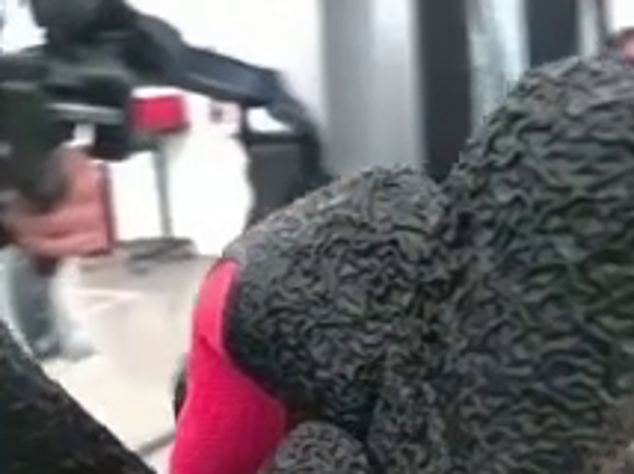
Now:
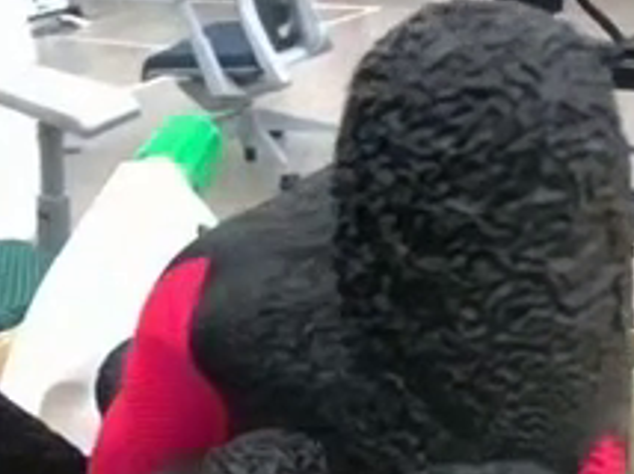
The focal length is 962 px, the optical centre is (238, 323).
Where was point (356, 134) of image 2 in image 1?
moved
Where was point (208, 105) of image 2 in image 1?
out of view
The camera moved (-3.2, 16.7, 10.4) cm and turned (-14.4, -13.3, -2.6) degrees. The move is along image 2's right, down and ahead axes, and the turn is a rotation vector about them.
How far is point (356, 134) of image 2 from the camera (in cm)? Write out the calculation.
In image 1: it moved, so can't triangulate
Depth by eye ≈ 8.1 cm
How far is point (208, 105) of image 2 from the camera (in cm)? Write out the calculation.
In image 1: out of view, so can't triangulate
Depth by eye ≈ 303.8 cm
